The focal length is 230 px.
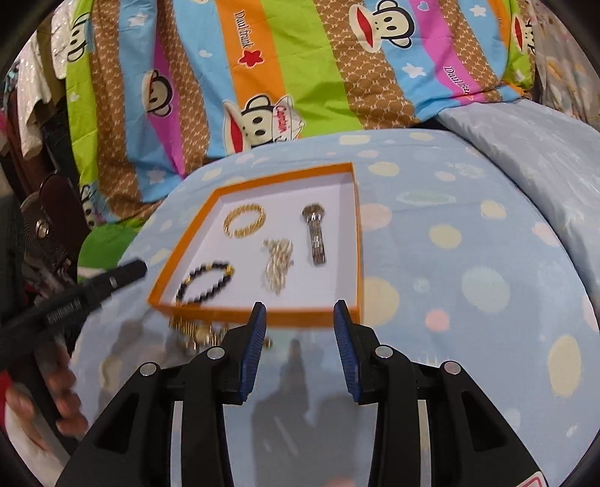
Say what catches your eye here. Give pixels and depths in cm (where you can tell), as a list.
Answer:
- black bead bracelet (204, 282)
- gold cuff bracelet (245, 220)
- pearl bracelet (278, 264)
- gold chain band (193, 330)
- orange-rimmed white tray (358, 240): 20.2 cm
- silver watch (316, 238): 22.9 cm

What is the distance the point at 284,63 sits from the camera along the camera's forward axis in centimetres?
46.5

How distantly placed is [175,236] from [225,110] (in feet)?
1.300

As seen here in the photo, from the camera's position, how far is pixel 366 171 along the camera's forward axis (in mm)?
317

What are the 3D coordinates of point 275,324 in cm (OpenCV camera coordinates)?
(-2.1, 5.8, 18.0)

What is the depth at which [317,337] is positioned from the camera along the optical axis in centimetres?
16.7

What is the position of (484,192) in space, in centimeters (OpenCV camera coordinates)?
(23.7, -7.7, 22.4)

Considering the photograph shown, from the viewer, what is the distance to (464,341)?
128mm

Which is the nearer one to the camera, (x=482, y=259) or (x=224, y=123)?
(x=482, y=259)

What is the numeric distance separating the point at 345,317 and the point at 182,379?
7.8 centimetres

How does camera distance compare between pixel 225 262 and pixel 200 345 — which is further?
pixel 225 262

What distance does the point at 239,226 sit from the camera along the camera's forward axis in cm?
29.6

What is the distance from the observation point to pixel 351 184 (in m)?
0.295

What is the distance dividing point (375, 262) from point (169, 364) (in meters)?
0.217

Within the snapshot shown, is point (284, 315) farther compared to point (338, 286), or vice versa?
point (338, 286)

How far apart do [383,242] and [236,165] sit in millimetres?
375

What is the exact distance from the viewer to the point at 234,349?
0.261ft

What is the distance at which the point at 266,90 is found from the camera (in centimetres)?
49.3
